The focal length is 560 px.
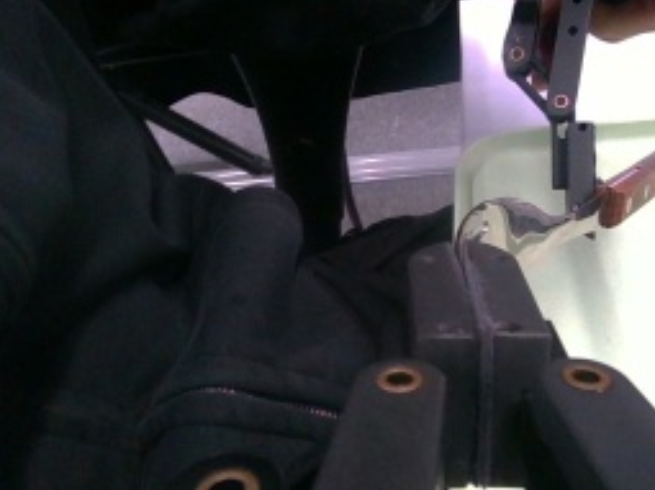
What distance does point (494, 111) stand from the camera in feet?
1.22

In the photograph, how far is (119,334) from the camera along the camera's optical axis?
28.6 centimetres

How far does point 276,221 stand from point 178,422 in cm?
14.4

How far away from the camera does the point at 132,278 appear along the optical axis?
31.0 cm

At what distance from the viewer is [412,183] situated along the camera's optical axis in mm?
1388

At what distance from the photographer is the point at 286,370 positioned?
22.5 centimetres

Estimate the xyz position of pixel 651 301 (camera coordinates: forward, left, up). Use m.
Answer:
(0.239, -0.149, -0.026)

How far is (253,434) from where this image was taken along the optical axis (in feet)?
0.69

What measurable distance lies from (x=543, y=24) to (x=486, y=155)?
14.9 centimetres

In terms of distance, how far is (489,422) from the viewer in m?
0.08

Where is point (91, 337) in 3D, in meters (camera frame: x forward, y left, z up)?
(0.281, 0.110, -0.044)

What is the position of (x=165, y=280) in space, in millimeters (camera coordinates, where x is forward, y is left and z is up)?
(325, 88, -20)

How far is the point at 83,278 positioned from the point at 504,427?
0.819ft

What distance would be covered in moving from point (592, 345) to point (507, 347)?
18.2cm

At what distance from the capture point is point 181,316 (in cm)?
30.8

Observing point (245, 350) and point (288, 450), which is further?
point (245, 350)

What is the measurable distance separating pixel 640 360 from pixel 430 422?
0.663 feet

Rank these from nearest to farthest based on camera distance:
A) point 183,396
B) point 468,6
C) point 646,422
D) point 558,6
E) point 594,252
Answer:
1. point 646,422
2. point 558,6
3. point 183,396
4. point 594,252
5. point 468,6

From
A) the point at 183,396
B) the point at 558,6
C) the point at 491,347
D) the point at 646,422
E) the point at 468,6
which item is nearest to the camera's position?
the point at 646,422

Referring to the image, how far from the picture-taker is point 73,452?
0.24m

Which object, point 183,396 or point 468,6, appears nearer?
point 183,396

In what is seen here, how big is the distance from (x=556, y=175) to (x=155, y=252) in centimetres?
21.9

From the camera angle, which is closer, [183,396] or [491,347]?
[491,347]
